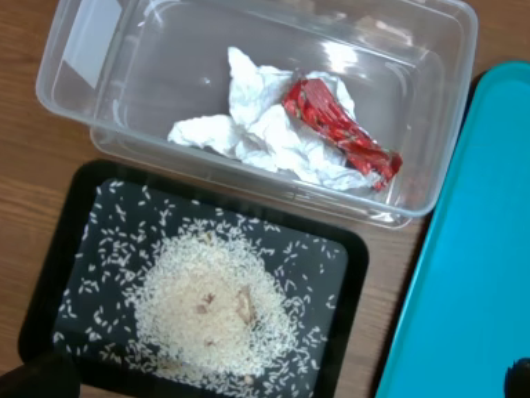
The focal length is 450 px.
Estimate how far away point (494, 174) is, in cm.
46.3
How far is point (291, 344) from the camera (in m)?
0.426
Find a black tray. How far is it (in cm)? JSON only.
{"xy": [104, 181], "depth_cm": 42.3}
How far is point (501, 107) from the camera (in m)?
0.471
